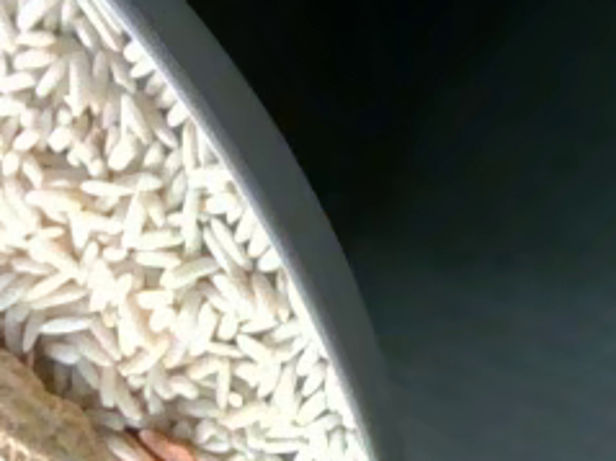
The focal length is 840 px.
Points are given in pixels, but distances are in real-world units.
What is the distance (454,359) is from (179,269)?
75mm

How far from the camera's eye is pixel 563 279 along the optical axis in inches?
5.44

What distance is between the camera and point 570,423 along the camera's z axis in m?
0.149

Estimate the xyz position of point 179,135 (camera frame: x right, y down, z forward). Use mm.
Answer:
(-14, -11, 95)

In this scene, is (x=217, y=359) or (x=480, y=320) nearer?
(x=217, y=359)

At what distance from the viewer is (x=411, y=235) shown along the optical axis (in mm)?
154

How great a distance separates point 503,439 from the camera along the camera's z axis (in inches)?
6.35

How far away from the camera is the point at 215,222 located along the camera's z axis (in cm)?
9.8

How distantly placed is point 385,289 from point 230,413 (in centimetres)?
6.2

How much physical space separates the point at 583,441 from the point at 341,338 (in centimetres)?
8.6

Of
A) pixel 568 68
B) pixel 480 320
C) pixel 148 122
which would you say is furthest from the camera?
pixel 480 320

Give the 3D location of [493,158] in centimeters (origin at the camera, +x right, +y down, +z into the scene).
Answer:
(3.1, -1.2, 13.7)

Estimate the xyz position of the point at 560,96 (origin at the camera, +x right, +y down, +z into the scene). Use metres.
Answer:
(0.039, -0.021, 0.125)

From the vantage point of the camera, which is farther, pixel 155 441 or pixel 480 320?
pixel 480 320

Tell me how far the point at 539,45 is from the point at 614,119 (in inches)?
0.63

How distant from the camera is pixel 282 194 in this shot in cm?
8.7

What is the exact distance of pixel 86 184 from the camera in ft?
0.338

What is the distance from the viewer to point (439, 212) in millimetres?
148

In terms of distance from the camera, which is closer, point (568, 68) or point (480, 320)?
point (568, 68)

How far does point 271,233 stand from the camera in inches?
3.29

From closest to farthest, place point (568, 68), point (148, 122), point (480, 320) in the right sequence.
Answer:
point (148, 122) < point (568, 68) < point (480, 320)

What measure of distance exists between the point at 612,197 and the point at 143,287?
7.2cm

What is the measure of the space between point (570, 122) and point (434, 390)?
6.6cm
